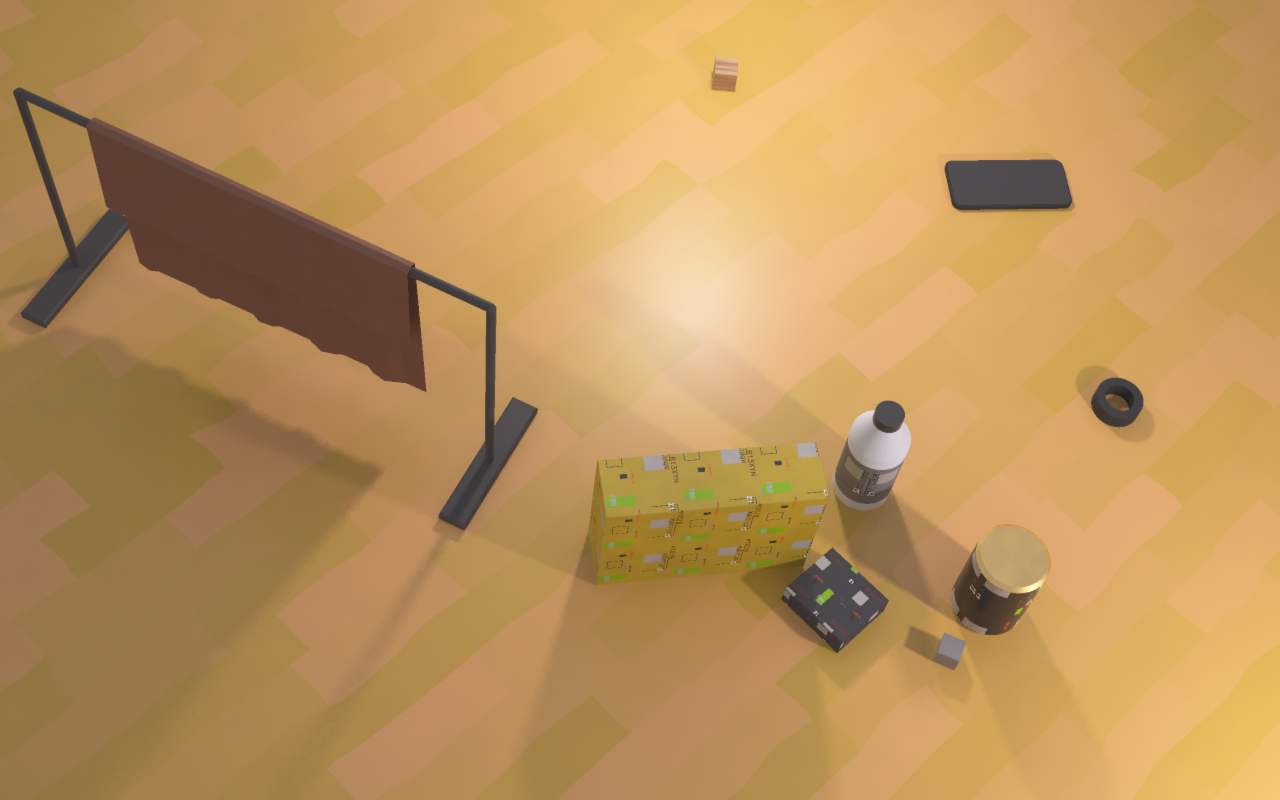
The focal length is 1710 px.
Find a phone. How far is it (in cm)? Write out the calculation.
Pixel: (1007, 184)
Opposite edges: (948, 185), (1067, 185)
Apparent size = 1067 - 948 = 119 px
Physical size ≈ 14.4 cm
Distance = focal length * physical size / apparent size = 1710 * 14.4 / 119 = 206.9 cm
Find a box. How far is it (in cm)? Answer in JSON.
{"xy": [705, 512], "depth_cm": 161.6}
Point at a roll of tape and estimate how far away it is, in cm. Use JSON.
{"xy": [1122, 391], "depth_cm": 188.5}
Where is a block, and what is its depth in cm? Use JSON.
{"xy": [725, 73], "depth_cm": 205.6}
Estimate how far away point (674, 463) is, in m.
1.632
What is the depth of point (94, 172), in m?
1.938
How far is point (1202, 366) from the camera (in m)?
1.924
